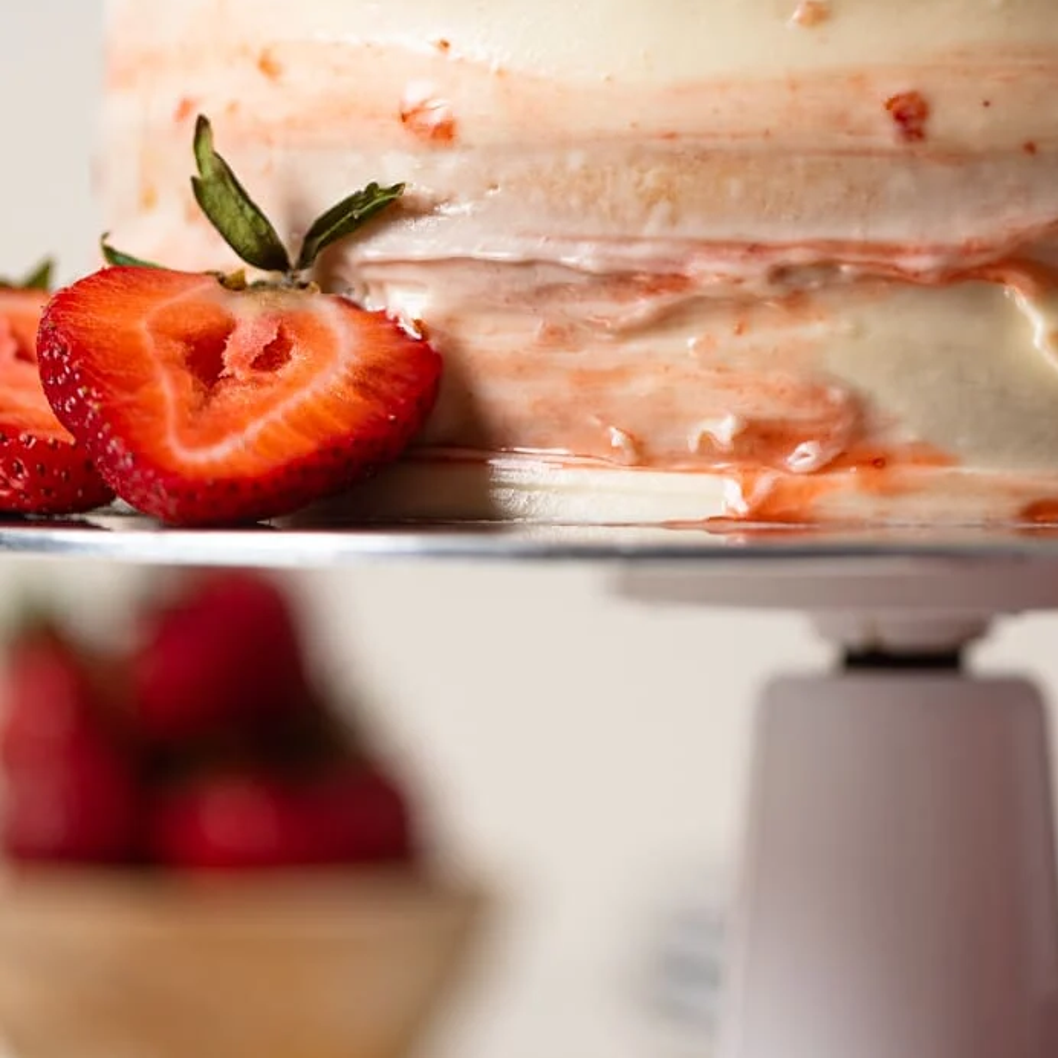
the strawberry half in foreground located at (236,367) width across ... 0.043m
